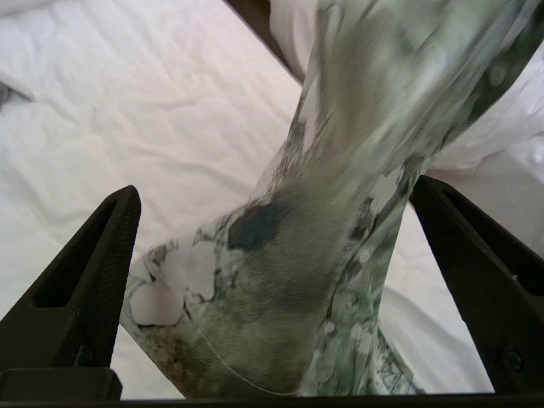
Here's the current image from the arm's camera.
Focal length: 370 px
The point at (196, 169) vs the point at (117, 29), which is nearer the lens?
=> point at (196, 169)
I'm trying to figure out if the point at (461, 166) or the point at (145, 140) is closer to the camera. Which?
=> point at (145, 140)
Of the two, the point at (45, 234) and the point at (184, 190), which is closest to the camera?
=> point at (45, 234)
dist the point at (196, 169) to the point at (145, 140), in m? Number only.
=> 0.098
